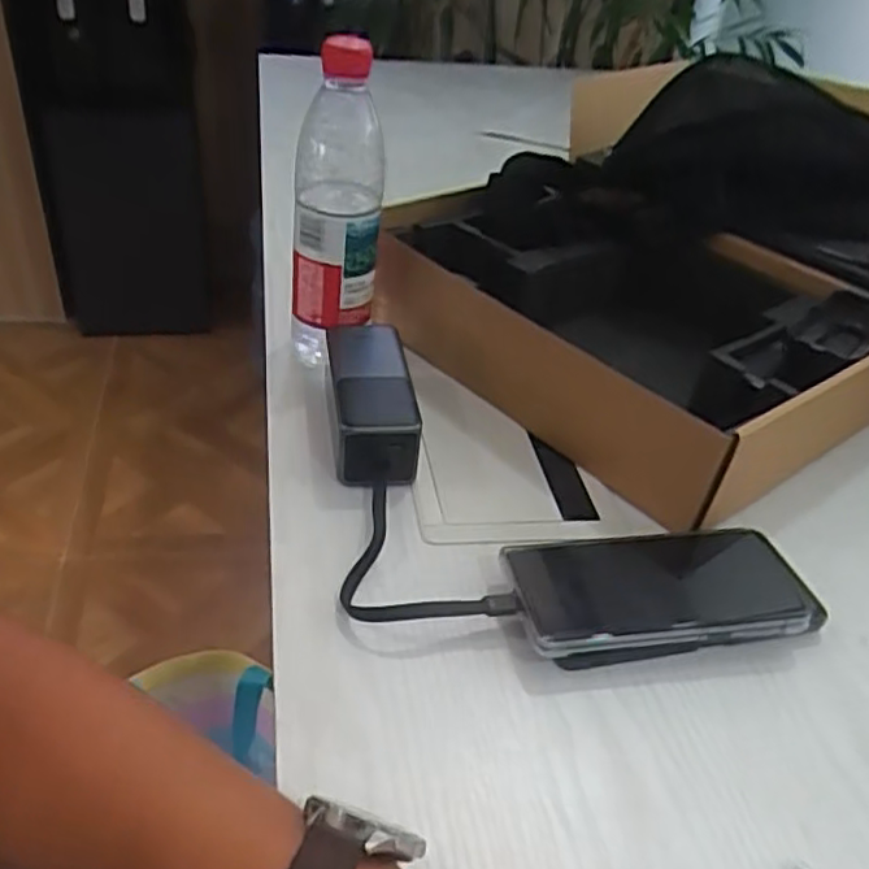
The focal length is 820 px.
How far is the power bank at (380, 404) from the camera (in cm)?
56.5
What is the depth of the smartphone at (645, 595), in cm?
45.9
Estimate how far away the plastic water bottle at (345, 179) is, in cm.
58.2
